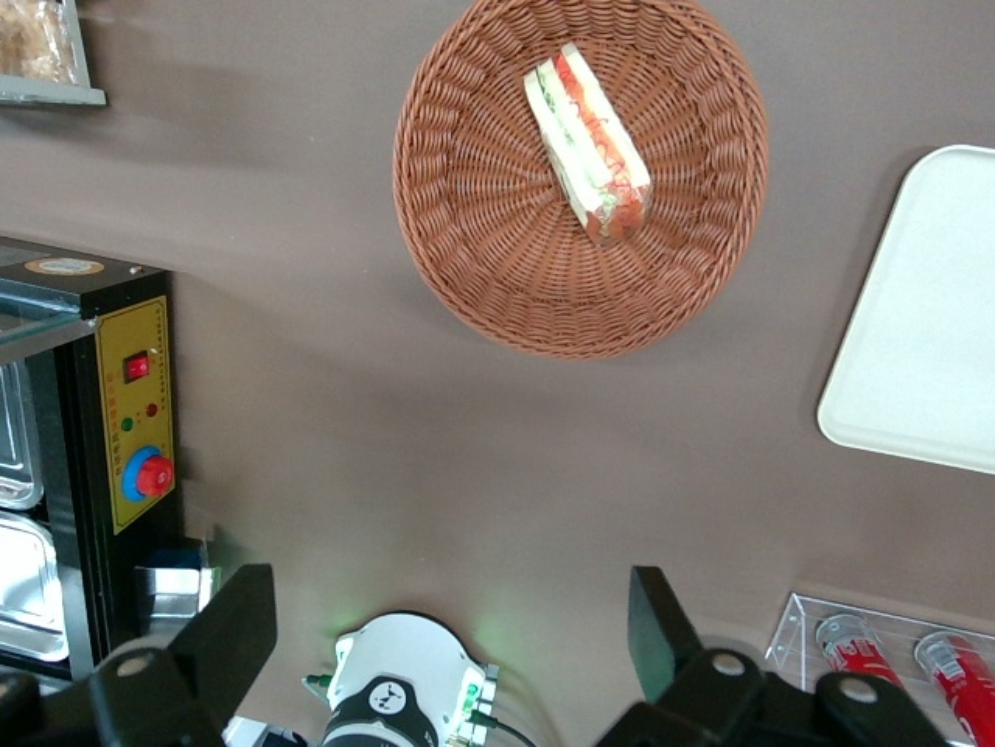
Which way is the sandwich from the gripper, left or right? Reply in plain English. -> Right, judging by the image.
fingertips—the basket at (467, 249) distance? Use inches. Reply in plain English. -> About 16.4in straight-line.
How much do I need to move up or down, in my own frame, to center the gripper on the sandwich? Use inches. Reply in plain English. -> Go 6.8in up.
